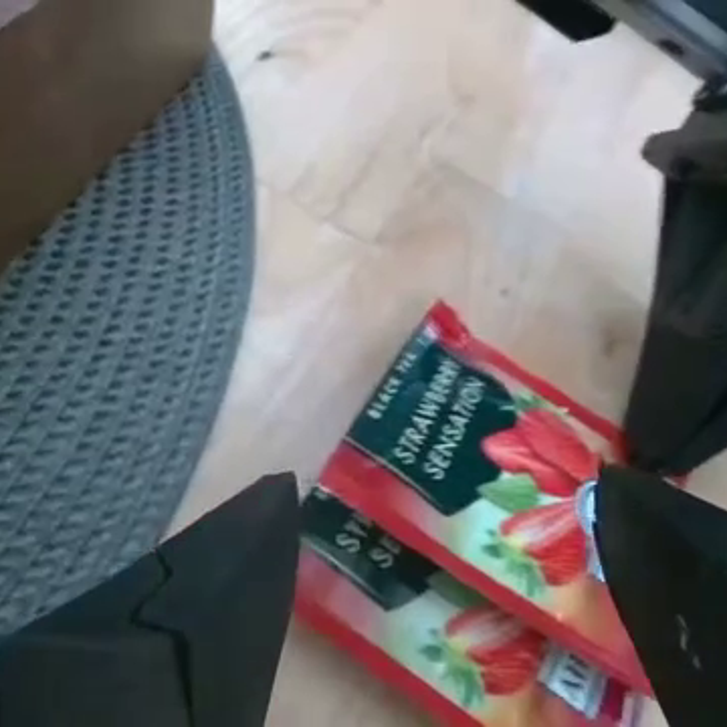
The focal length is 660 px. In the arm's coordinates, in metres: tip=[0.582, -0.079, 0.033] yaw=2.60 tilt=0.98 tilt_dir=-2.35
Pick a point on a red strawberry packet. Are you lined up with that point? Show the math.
Red strawberry packet: pixel (481, 475)
Spot straight below the gripper: (395, 528)
Gap right in the image ~ 0.019 m
Gap up in the image ~ 0.014 m
Image right, in the arm's axes = (cos(yaw), sin(yaw)) = (cos(2.60), sin(2.60)) = (-0.857, 0.516)
Image up, in the arm's axes = (-sin(yaw), cos(yaw)) = (-0.516, -0.857)
Move = gap right * image right + gap up * image up = 0.019 * (-0.857, 0.516) + 0.014 * (-0.516, -0.857) = (-0.024, -0.002) m
Goal = tip + move = (0.582, -0.079) + (-0.024, -0.002) = (0.558, -0.081) m
Length of the move = sqrt((-0.024)**2 + (-0.002)**2) = 0.024 m
Lined up (within 0.02 m)? 0.024 >= 0.02, so no
